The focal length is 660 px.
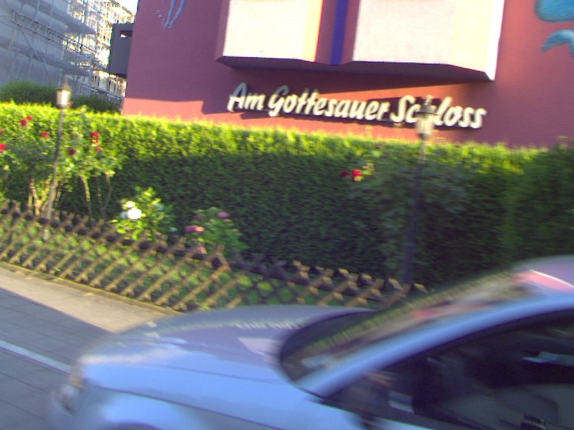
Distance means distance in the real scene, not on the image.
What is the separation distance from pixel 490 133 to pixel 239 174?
4896 millimetres

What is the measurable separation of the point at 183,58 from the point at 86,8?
57.0 feet

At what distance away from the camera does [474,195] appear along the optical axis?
835cm

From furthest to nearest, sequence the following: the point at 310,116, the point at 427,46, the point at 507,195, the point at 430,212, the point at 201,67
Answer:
the point at 201,67, the point at 310,116, the point at 427,46, the point at 507,195, the point at 430,212

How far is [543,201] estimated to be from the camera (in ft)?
21.3

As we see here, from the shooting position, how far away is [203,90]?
14.4 m

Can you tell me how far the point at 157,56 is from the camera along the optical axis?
14.9 m

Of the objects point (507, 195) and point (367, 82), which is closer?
point (507, 195)

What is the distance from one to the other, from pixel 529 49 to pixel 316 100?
12.9ft

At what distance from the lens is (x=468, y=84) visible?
12.1m

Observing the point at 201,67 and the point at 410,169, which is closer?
the point at 410,169

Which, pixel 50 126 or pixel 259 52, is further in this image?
pixel 259 52

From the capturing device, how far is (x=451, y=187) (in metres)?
7.47

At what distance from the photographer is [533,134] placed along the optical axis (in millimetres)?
11636

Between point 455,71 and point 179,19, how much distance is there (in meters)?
6.59

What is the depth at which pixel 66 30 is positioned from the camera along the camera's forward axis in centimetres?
2786

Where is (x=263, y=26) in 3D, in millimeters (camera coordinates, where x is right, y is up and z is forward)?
(-469, 3450, 12333)

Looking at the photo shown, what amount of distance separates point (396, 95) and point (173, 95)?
5.11 metres

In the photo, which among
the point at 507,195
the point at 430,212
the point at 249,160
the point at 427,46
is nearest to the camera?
the point at 430,212

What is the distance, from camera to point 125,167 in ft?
35.1

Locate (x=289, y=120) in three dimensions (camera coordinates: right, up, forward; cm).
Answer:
(2, 189, 1353)

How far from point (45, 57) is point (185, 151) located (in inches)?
753

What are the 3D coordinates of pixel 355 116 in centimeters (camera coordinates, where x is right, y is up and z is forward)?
(130, 184, 1281)
